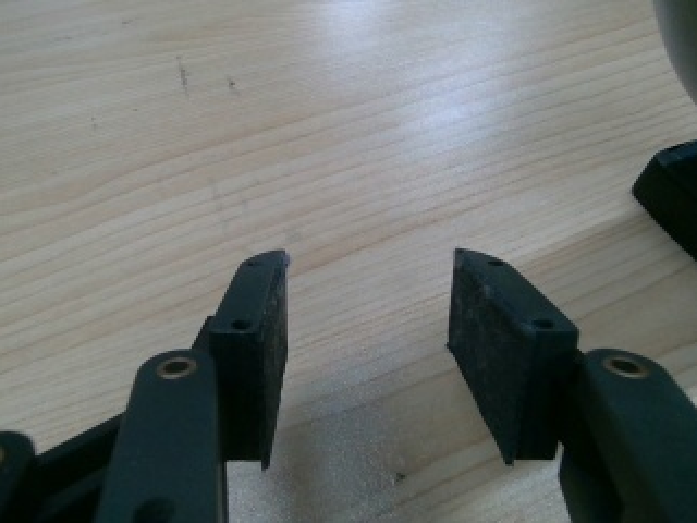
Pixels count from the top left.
From the lens, the spot at pixel (432, 447) is about 11.7 cm away.
The spot at pixel (329, 175) is at a depth of 17.9 cm.
The depth of the spot at pixel (434, 144) is 18.8 cm.
In this image, the depth of the spot at pixel (166, 393) is roughly 6.4 cm.
From the spot at pixel (508, 286) to the spot at pixel (608, 386) it is 2.6 cm.
Comparing how far the spot at pixel (641, 103) and the spot at pixel (508, 286) are from the camera, the farther is the spot at pixel (641, 103).
